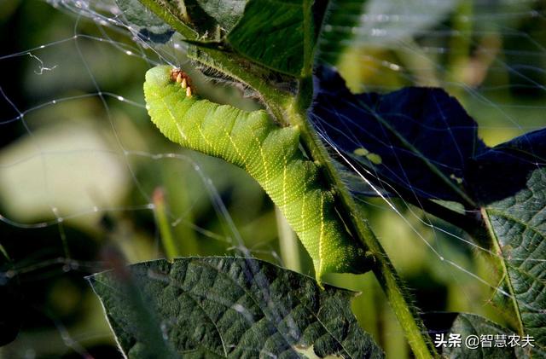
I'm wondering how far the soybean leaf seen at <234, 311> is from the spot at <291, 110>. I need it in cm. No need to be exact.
The distance is about 4cm.

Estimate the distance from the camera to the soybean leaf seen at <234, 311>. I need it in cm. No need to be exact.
Estimated at 19cm.

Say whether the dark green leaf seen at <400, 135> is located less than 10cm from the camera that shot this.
Nope.

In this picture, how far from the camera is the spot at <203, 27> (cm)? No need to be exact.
20cm, roughly.

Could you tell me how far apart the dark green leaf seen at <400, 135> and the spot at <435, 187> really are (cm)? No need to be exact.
They're about 2cm apart.

